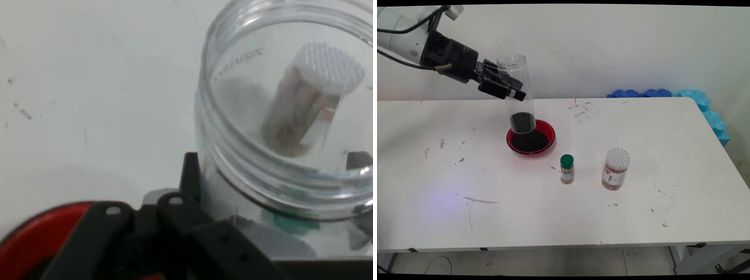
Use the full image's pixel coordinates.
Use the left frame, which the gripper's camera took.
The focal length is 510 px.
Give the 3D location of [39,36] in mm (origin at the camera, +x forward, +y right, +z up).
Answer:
(572, -162, 115)

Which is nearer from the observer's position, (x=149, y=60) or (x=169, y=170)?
(x=169, y=170)

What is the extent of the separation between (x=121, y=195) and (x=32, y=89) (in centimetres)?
14.9

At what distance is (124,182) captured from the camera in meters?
0.497

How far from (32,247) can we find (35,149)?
0.121 metres

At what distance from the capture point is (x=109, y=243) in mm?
128

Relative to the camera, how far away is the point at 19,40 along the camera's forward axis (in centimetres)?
56.3

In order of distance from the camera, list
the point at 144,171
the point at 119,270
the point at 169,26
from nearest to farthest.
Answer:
the point at 119,270, the point at 144,171, the point at 169,26

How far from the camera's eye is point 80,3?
2.004ft

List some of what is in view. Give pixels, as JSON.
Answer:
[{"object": "clear jar", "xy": [322, 136]}]

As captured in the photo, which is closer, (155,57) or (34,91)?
(34,91)

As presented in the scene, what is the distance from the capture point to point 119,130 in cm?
52.6

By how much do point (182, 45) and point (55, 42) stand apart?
146 mm

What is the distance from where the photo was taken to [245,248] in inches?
4.42

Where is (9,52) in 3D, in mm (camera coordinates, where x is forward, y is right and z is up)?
(552, -188, 94)

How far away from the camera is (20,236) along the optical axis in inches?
15.30

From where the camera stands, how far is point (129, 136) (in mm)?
525

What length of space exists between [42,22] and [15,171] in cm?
19.1
